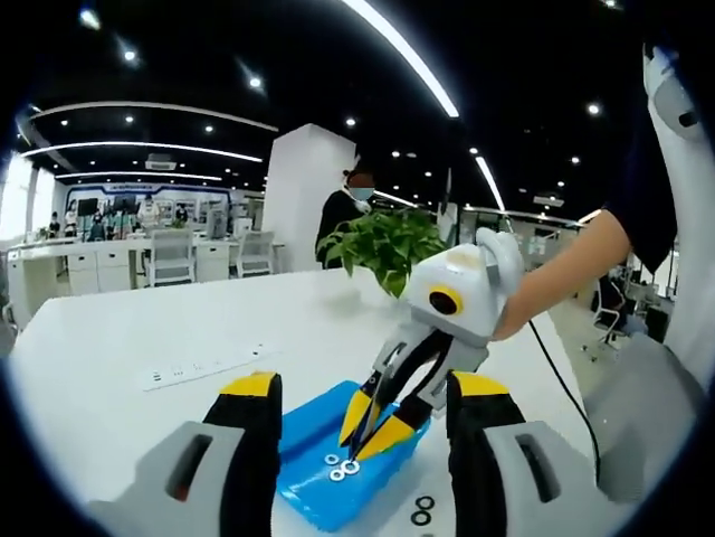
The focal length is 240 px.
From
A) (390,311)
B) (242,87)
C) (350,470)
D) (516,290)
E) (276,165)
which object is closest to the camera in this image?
(516,290)

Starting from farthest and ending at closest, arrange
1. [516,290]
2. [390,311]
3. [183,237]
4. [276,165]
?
[276,165] > [183,237] > [390,311] > [516,290]

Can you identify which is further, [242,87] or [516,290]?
[242,87]

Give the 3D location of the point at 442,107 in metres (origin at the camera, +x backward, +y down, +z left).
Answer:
(-2.100, -1.818, -0.907)

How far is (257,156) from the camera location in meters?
4.387

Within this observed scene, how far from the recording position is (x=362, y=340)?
50.6cm

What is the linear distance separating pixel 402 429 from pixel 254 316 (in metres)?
0.526

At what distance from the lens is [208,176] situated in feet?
15.354

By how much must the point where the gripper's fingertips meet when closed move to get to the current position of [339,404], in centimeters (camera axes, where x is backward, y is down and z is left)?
(-14.2, 10.9, 3.3)

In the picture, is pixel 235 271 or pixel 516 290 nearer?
pixel 516 290

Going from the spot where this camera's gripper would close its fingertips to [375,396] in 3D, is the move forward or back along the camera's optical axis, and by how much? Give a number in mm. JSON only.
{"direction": "forward", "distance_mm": 45}

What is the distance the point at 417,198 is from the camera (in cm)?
525.2

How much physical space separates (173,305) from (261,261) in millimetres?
2241

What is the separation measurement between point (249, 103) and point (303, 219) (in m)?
2.030

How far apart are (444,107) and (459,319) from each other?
2.812 metres

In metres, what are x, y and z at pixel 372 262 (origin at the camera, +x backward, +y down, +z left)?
(-0.654, -0.019, -0.028)

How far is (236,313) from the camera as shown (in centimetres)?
55.6

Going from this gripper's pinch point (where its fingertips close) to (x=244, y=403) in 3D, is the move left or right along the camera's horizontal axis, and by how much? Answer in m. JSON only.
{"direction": "left", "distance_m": 0.049}

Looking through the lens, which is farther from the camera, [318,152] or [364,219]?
[318,152]

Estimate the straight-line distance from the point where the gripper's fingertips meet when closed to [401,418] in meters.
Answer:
0.063

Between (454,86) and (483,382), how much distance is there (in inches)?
123.04

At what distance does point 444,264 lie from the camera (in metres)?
0.152

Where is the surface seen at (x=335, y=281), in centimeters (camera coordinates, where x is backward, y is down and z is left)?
(-106.9, 5.5, 12.2)

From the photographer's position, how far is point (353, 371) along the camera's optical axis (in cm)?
38.1

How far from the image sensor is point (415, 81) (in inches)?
82.09

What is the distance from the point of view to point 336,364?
0.401 metres

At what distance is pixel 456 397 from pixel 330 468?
19.2 cm
